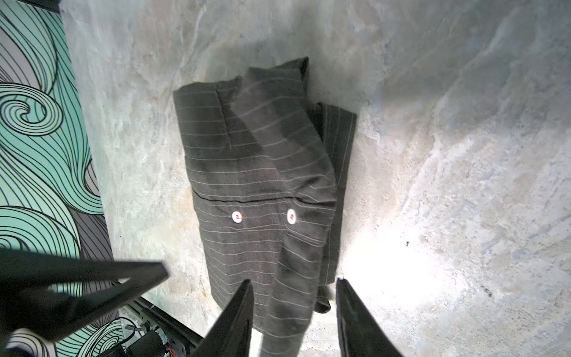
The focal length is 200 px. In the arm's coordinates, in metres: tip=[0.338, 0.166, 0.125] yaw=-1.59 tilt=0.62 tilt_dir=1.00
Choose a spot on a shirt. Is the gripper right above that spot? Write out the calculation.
Shirt: pixel (262, 172)
Going straight down, the gripper lands at: (354, 213)
Gap right in the picture ~ -0.072 m
Gap up in the picture ~ 0.038 m
Picture right, in the arm's axes = (cos(yaw), sin(yaw)) = (cos(-1.59), sin(-1.59)) = (-0.019, -1.000)
Picture up, in the arm's axes = (-sin(yaw), cos(yaw)) = (1.000, -0.019)
Move = gap right * picture right + gap up * picture up = -0.072 * (-0.019, -1.000) + 0.038 * (1.000, -0.019) = (0.039, 0.071) m
Target = tip + move = (0.338, 0.166) + (0.039, 0.071) = (0.377, 0.237) m
Distance to move = sqrt(0.039**2 + 0.071**2) = 0.081 m
Lined up (within 0.02 m)? 0.081 >= 0.02, so no
